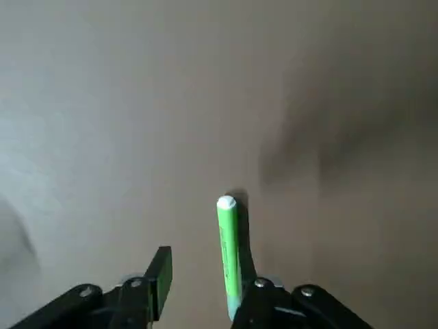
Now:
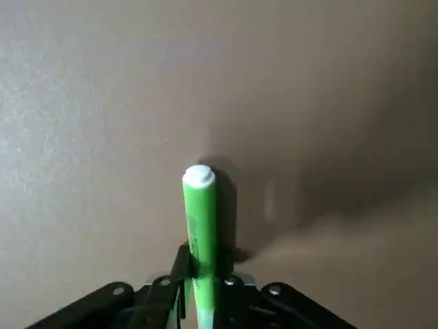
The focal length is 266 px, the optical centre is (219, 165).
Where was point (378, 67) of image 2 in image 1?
[332, 145]
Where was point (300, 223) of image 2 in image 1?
[295, 234]
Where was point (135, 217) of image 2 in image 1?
[193, 229]
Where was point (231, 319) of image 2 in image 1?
on the gripper
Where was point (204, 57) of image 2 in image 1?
[239, 141]
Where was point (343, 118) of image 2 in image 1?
[315, 171]
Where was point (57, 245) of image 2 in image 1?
[141, 248]
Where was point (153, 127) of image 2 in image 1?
[210, 176]
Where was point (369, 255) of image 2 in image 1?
[343, 258]
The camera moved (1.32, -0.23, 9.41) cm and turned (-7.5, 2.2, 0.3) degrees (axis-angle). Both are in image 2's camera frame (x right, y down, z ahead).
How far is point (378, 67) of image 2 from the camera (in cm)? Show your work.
In image 1: (332, 145)
Lens distortion: small
Without the rotation = (332, 145) rotated by (7.5, -2.2, -0.3) degrees = (322, 109)
Shift in x = 322 − 378 = -56 px
Pixels from centre = 322 − 219 = 103 px
Depth = (focal length × move right − pixels from centre × move ahead) / shift = (266 × 1.32 − 103 × 9.41) / (-56) = (351.12 − 969.23) / (-56) = -618.11 / (-56) = 11.0 cm
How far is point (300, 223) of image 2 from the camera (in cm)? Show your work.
In image 1: (295, 234)
Lens distortion: small
Without the rotation = (295, 234) rotated by (7.5, -2.2, -0.3) degrees = (283, 197)
Shift in y = 197 − 223 = -26 px
Pixels from centre = 197 − 165 = 32 px
Depth = (focal length × move down − pixels from centre × move ahead) / shift = (266 × (-0.23) − 32 × 9.41) / (-26) = (-61.18 − 301.12) / (-26) = -362.3 / (-26) = 13.9 cm
